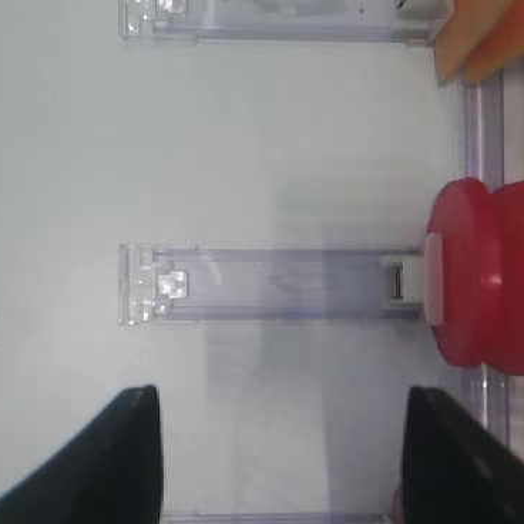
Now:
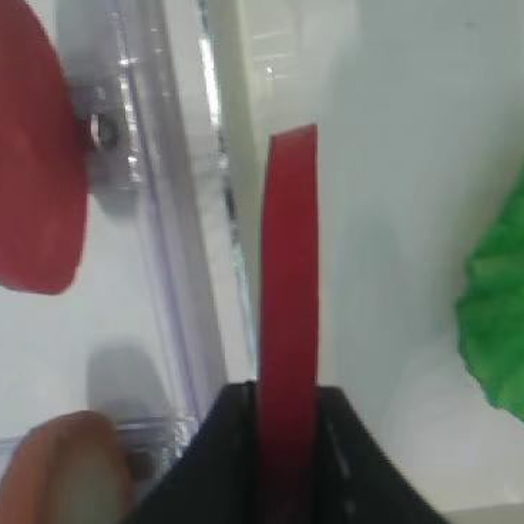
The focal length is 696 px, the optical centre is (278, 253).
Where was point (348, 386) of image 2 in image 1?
out of view
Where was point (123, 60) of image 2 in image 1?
hidden
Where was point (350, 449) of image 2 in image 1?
on the gripper
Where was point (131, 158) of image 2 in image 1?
hidden
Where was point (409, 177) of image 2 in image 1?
out of view
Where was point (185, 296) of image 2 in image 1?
[483, 407]
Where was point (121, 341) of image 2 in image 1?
hidden
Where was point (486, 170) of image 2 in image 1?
out of view
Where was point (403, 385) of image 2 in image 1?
out of view
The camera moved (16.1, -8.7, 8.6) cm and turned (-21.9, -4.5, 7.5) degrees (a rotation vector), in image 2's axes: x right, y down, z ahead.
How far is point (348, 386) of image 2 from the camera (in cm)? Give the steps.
In image 1: out of view, so can't triangulate
Depth: about 26.2 cm
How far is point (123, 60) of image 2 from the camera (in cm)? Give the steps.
In image 1: hidden, so can't triangulate
Depth: about 22.1 cm
